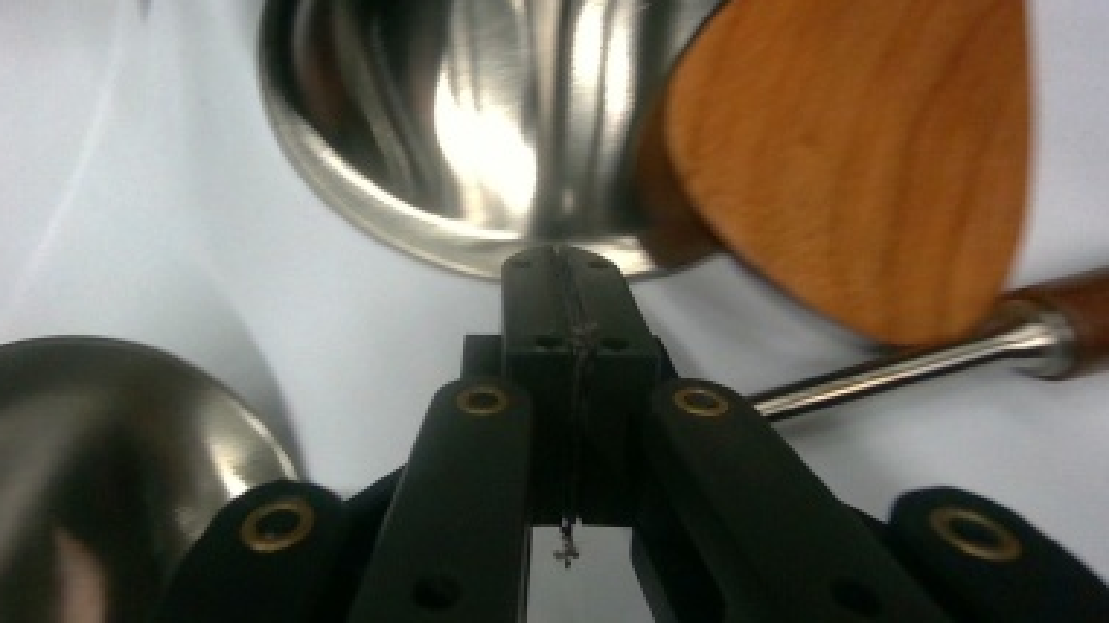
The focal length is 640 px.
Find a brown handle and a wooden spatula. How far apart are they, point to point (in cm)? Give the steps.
Brown handle: pixel (1072, 295), depth ≈ 10.7 cm
Wooden spatula: pixel (845, 109), depth ≈ 12.7 cm
Offset across the image ≈ 4.6 cm
Depth offset = 12.7 - 10.7 = 2.0 cm
Straight-line distance = √(offset across the image² + depth offset²) = √(4.6² + 2.0²) = 5.0 cm
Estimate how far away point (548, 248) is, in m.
0.128
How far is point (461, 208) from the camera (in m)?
0.135
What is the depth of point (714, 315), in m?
0.126
